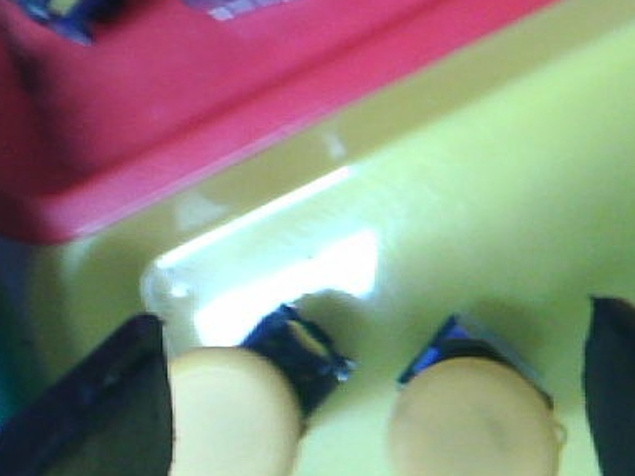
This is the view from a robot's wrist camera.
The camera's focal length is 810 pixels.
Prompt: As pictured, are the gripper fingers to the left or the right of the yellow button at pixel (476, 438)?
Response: Left

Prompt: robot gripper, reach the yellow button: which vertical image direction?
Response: Down

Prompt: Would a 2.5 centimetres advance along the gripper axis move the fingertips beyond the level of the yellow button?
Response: No

